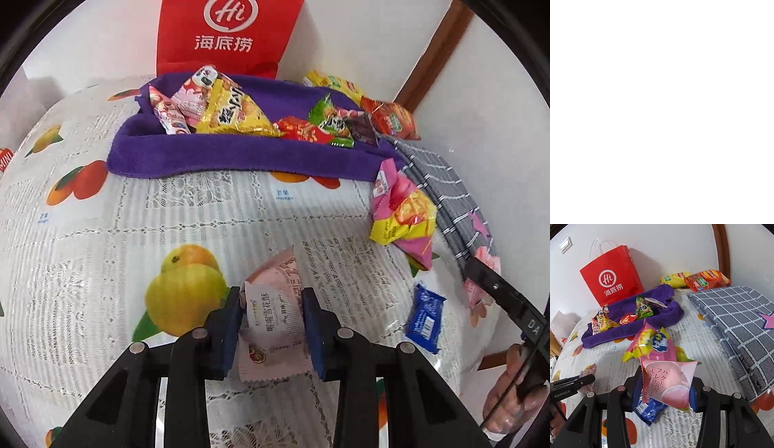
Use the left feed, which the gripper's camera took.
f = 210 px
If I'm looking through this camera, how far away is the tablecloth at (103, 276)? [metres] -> 0.109 m
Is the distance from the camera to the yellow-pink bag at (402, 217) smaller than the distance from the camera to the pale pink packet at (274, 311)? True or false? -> False
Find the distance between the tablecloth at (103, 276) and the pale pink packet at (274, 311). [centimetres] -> 11.6 cm
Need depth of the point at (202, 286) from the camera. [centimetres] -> 12.9 cm
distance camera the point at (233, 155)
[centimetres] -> 17.2 cm
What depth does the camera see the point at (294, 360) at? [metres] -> 0.092 m
